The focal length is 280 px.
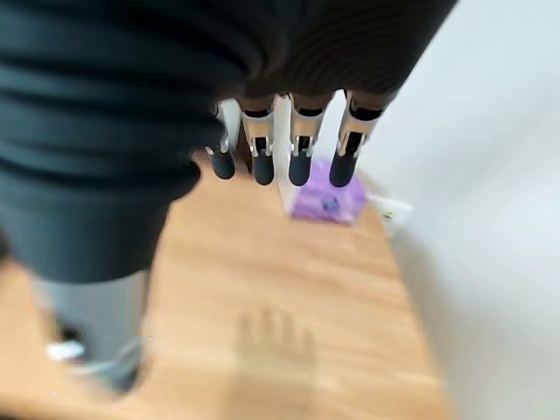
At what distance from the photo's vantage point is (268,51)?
0.059m

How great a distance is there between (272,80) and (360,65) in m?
0.025

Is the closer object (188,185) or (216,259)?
(188,185)

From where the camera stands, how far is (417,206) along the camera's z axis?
75.4 cm

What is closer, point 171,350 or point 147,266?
point 147,266

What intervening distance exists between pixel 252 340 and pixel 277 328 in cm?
4.5

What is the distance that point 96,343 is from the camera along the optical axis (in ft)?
0.238

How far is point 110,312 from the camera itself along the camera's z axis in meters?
0.070

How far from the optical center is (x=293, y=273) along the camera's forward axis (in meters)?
0.500

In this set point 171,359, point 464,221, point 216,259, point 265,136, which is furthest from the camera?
point 464,221

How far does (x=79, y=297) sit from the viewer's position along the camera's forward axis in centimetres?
6.4

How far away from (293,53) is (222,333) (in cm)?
38.0

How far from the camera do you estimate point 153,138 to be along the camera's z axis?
52 millimetres

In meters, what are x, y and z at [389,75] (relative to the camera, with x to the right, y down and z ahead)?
(0.037, -0.044, 0.083)

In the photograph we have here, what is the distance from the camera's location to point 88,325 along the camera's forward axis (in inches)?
2.71

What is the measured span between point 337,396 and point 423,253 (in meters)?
0.494

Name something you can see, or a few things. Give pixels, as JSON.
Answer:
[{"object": "purple packet", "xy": [325, 199]}]

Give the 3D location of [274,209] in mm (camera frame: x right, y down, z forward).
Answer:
(17, -30, 607)
